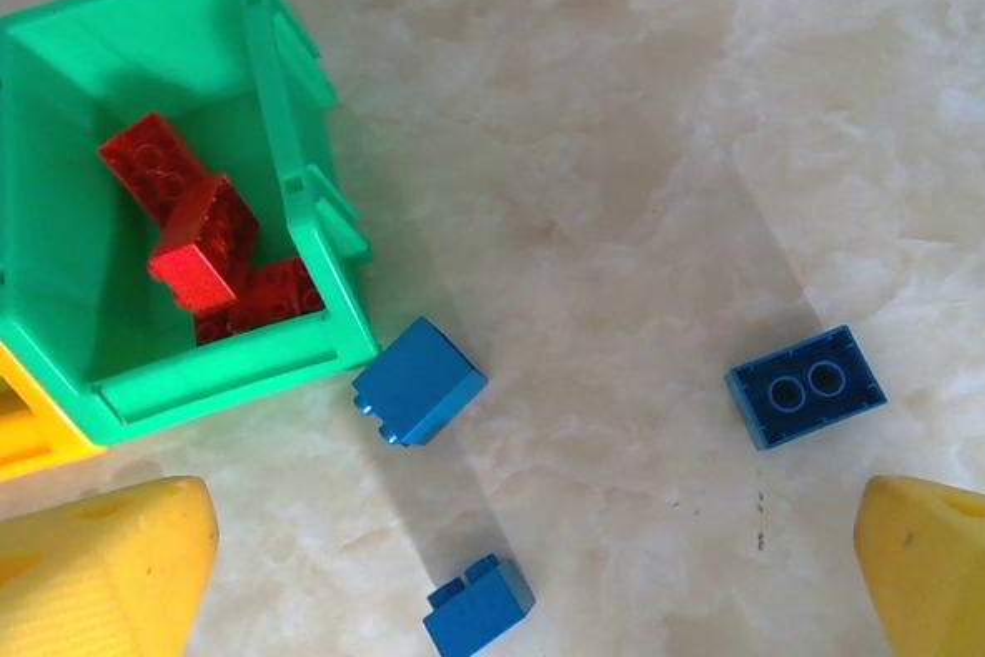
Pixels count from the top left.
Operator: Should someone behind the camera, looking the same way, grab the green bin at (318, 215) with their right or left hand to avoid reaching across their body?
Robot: left
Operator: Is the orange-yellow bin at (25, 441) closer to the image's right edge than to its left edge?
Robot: no
